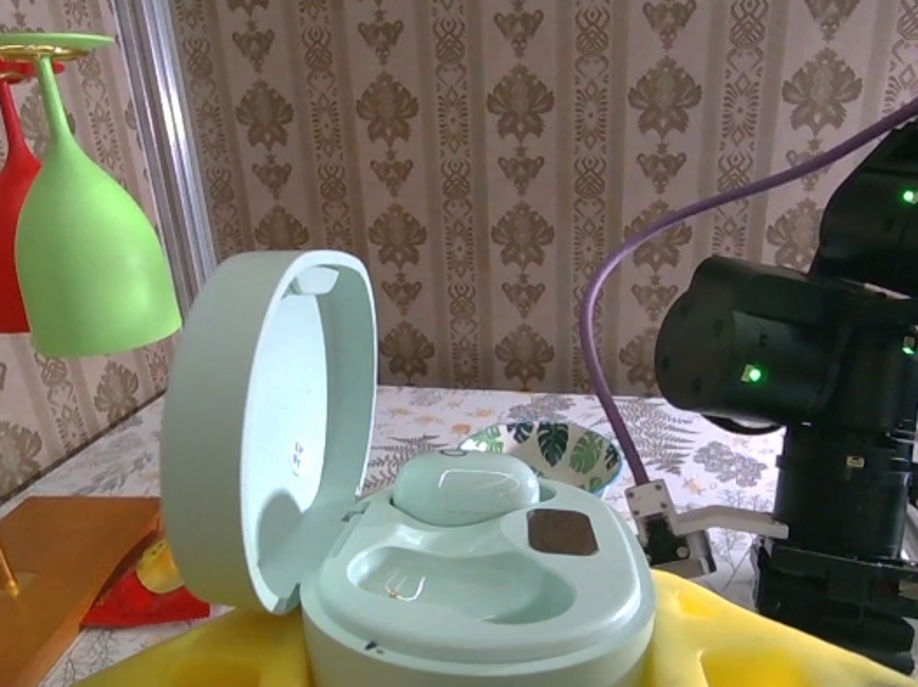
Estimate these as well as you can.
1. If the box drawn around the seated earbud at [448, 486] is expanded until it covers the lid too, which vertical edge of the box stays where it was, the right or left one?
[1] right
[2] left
[1] right
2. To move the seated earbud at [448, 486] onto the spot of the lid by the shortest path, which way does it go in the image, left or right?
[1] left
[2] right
[1] left
